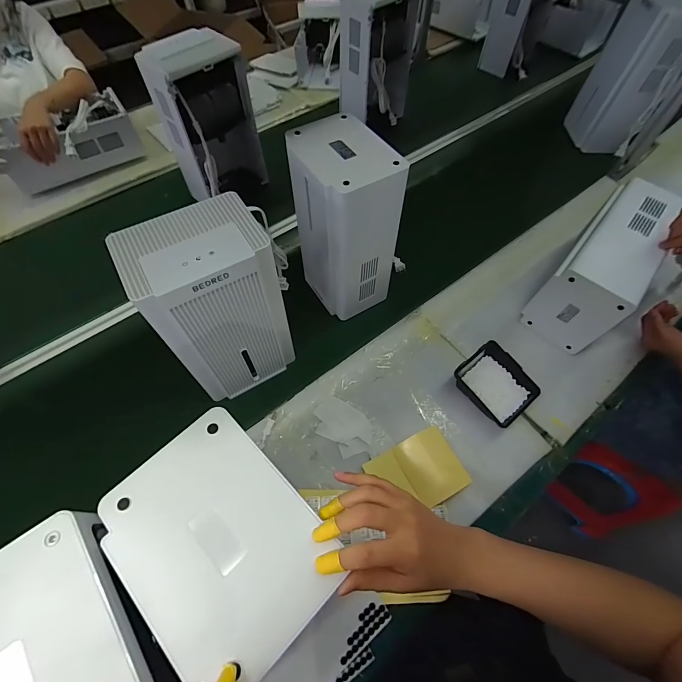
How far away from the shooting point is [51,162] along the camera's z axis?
975mm

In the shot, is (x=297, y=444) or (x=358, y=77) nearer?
(x=297, y=444)

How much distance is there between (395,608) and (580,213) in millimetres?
973

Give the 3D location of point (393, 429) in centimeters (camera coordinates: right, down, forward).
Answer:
(10.4, 17.4, 69.9)

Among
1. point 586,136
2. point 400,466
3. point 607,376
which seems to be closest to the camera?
point 400,466

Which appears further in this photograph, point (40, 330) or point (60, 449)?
point (40, 330)

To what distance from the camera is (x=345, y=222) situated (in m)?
0.586

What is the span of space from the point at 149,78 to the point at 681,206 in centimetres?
112.6

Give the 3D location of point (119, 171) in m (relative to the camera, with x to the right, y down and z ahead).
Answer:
(-0.642, -0.491, 1.032)

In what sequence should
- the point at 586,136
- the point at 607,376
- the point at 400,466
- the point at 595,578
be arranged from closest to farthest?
the point at 595,578
the point at 400,466
the point at 607,376
the point at 586,136

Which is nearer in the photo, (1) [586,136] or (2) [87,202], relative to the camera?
(2) [87,202]

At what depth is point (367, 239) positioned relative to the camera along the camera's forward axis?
0.656 m

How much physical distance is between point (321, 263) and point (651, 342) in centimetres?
71.9

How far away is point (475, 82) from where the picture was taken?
1.403 m

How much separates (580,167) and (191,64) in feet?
3.806

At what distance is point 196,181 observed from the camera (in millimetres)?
940

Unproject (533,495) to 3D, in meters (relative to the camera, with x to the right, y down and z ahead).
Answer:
(0.360, 0.289, 0.664)

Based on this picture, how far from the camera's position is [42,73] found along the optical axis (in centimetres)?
110.1

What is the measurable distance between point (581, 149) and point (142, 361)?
143.8 centimetres

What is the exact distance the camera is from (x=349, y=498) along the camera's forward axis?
31.5 centimetres

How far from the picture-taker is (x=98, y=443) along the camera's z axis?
81.4 centimetres

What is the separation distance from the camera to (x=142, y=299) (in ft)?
1.430

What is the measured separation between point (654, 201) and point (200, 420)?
95.1cm
